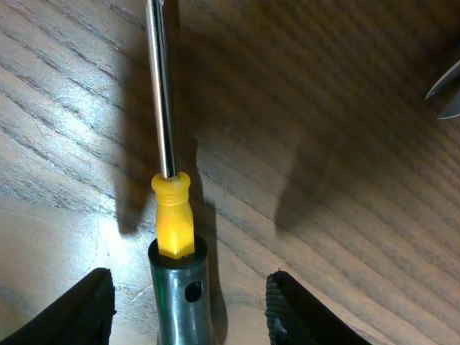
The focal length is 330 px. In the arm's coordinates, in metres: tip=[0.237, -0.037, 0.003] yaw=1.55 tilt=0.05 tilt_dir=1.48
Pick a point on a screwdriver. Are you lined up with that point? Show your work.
Screwdriver: at (177, 251)
Spot straight below the gripper: (188, 287)
Error right in the picture ≈ -0.002 m
Error up in the picture ≈ 0.012 m
Picture right, in the arm's axes = (cos(yaw), sin(yaw)) = (cos(1.55), sin(1.55)) = (0.021, 1.000)
Picture up, in the arm's axes = (-sin(yaw), cos(yaw)) = (-1.000, 0.021)
Move = error right × picture right + error up × picture up = -0.002 × (0.021, 1.000) + 0.012 × (-1.000, 0.021) = (-0.012, -0.002) m
Goal = tip + move = (0.237, -0.037) + (-0.012, -0.002) = (0.225, -0.039) m
Distance to move = √((-0.012)² + (-0.002)²) = 0.012 m
Lined up (within 0.02 m)? 0.012 < 0.02, so yes
